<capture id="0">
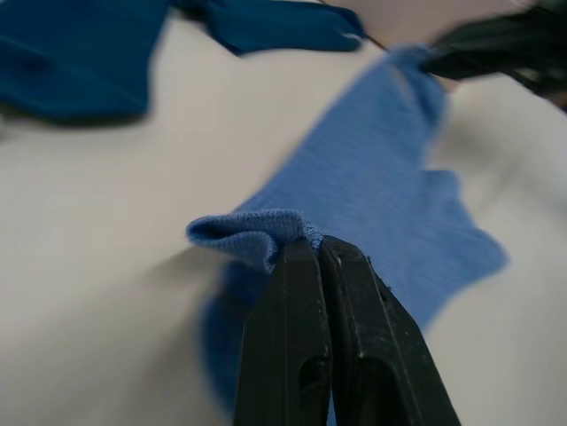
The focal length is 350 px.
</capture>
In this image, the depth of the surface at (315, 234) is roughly 9.3 centimetres.
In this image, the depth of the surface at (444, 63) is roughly 19.7 centimetres.
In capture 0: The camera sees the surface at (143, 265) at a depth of 13.2 centimetres.
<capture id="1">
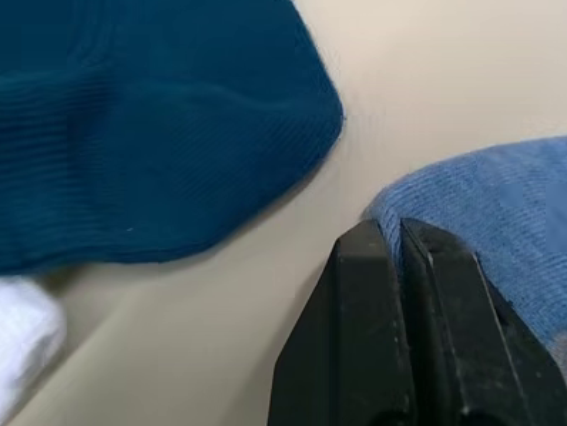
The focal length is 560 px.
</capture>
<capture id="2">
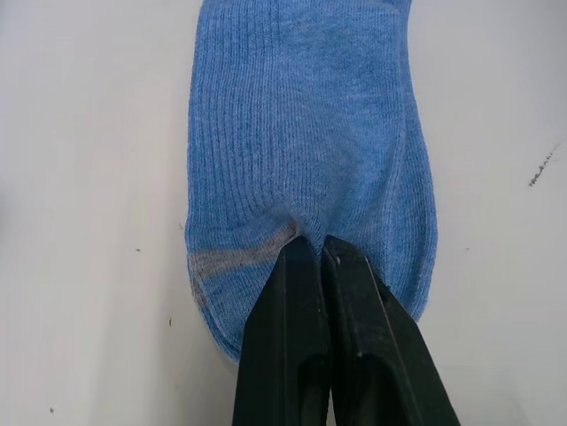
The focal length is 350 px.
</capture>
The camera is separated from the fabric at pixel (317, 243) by 9.0 centimetres.
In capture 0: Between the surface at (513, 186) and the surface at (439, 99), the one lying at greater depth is the surface at (513, 186).
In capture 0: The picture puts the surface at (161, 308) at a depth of 12.5 centimetres.
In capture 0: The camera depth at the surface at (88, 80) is 16.8 centimetres.
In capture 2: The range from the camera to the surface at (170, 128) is 14.1 centimetres.
